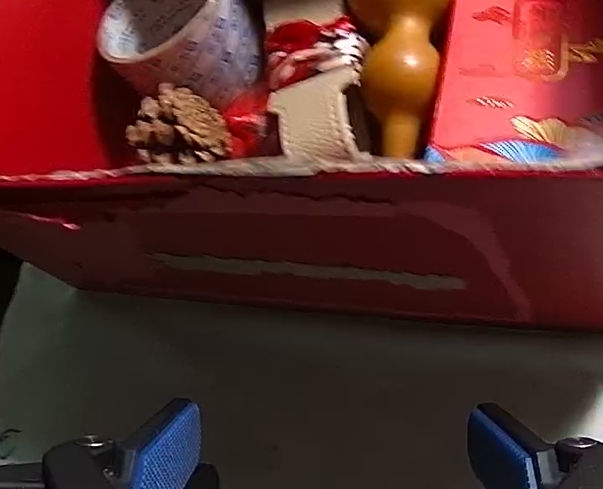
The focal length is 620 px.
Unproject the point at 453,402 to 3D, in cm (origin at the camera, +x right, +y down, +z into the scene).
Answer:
(6.0, 6.3, 23.8)

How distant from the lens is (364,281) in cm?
21.8

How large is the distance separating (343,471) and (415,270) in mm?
98

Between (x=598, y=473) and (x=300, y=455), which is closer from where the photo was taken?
(x=598, y=473)

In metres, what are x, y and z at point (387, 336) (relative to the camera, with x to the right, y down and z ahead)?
(0.036, 0.038, 0.260)

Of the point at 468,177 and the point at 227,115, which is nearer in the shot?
the point at 468,177

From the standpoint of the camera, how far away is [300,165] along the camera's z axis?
150mm

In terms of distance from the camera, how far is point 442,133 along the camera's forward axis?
23.3 cm

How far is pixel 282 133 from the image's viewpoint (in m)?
0.28

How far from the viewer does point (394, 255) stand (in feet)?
0.62

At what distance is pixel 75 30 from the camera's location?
12.75 inches

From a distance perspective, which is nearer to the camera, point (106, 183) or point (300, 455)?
point (106, 183)

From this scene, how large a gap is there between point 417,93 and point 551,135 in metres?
0.07

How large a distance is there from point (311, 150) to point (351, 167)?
12.3 cm

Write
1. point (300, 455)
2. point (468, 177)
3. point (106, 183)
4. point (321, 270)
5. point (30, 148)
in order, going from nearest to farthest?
point (468, 177), point (106, 183), point (321, 270), point (300, 455), point (30, 148)

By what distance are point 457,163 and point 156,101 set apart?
0.676ft

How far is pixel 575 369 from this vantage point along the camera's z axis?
224mm

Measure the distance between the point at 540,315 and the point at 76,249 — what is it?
0.619 ft

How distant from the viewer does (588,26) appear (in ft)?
0.75

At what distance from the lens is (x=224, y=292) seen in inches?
10.88

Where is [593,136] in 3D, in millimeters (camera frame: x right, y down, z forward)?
(106, -40, 211)

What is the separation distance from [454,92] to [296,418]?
0.492 ft

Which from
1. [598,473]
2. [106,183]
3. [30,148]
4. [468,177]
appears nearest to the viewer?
[598,473]
